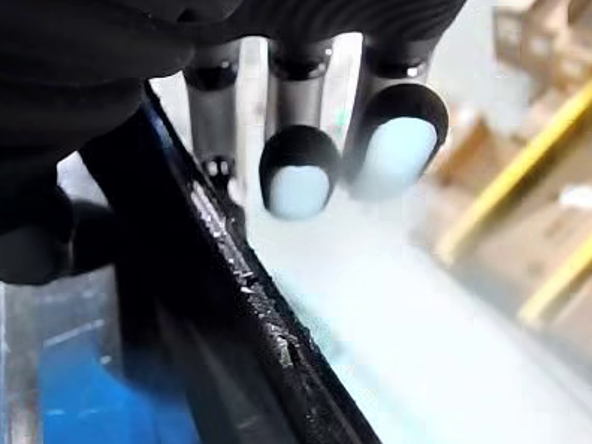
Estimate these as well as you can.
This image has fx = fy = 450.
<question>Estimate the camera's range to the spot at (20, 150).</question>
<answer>0.059 meters</answer>
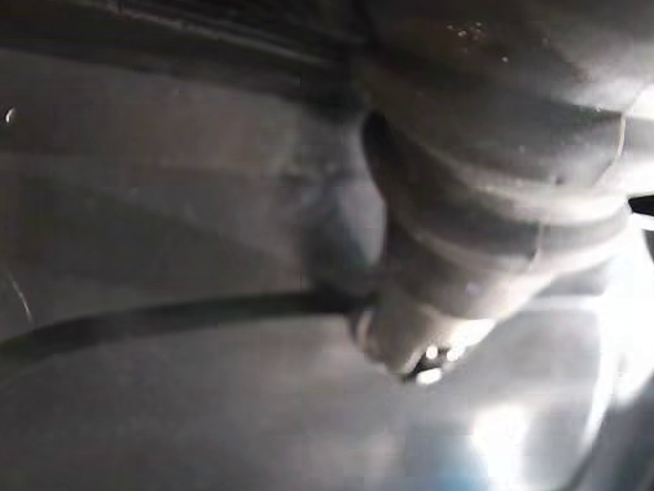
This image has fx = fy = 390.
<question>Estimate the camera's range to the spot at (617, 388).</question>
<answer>0.178 meters</answer>
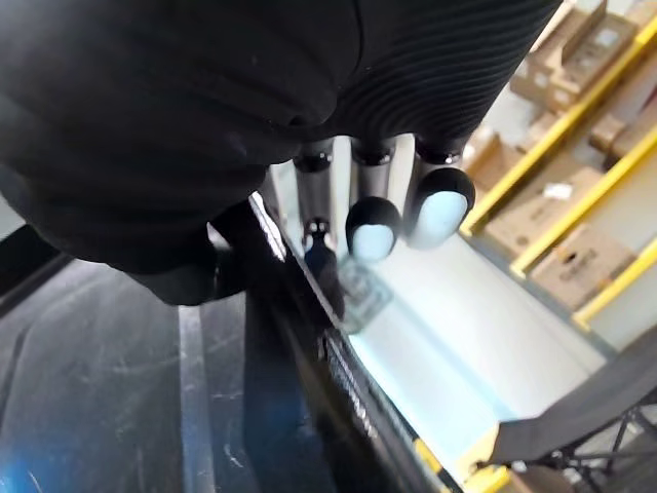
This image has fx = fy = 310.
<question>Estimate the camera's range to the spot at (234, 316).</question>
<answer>0.104 meters</answer>
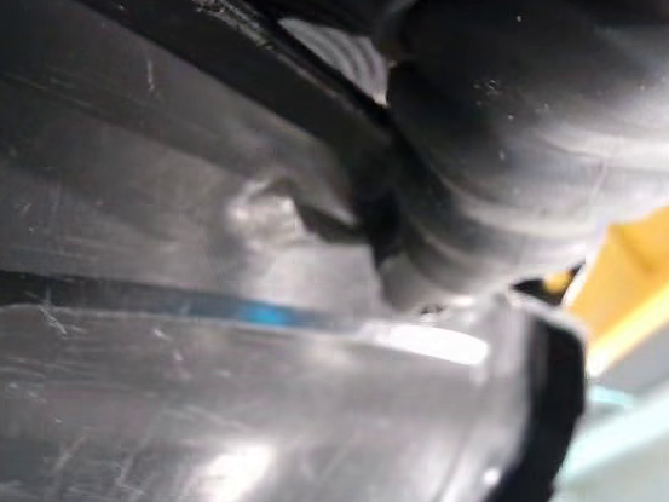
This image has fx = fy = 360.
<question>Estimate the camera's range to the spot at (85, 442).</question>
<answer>0.108 meters</answer>
